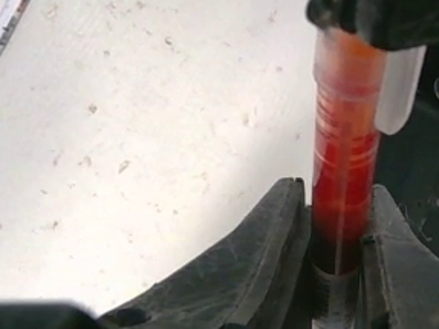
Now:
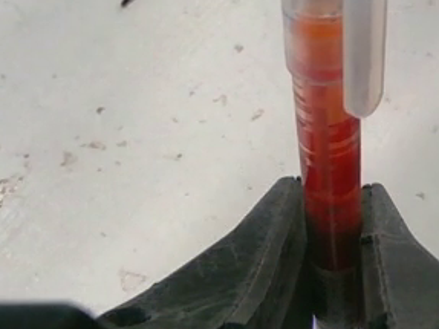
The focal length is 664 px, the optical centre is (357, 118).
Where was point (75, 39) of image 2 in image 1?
out of view
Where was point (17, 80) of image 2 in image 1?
out of view
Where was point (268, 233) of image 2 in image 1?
on the gripper
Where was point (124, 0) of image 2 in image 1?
out of view
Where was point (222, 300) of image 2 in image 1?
on the gripper
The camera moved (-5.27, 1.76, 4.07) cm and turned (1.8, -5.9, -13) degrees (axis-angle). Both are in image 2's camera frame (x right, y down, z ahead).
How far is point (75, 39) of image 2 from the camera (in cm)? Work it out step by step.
In image 1: out of view, so can't triangulate
Depth ~ 37.3 cm
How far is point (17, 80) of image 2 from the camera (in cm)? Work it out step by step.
In image 1: out of view, so can't triangulate
Depth ~ 35.3 cm
